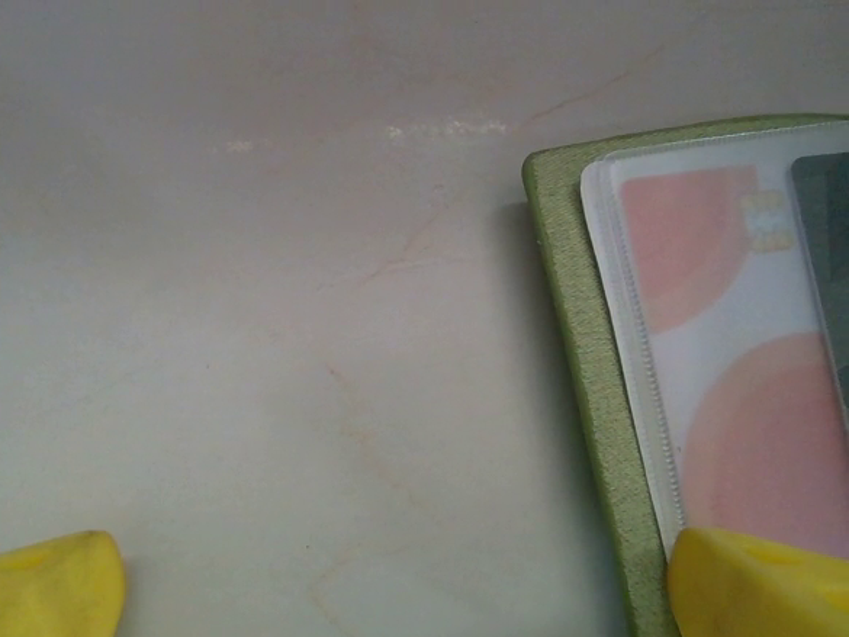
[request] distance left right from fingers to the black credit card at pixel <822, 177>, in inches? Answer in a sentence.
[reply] I need to move sideways to line up with the black credit card at pixel <822, 177>, and the move is 3.1 inches right.
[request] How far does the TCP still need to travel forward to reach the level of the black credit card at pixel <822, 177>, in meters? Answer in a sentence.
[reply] The axial distance from the jaws to the black credit card at pixel <822, 177> is 0.039 meters.
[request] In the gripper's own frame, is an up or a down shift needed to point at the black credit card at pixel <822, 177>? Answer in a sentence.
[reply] In the gripper's own frame, the vertical direction toward the black credit card at pixel <822, 177> is up.
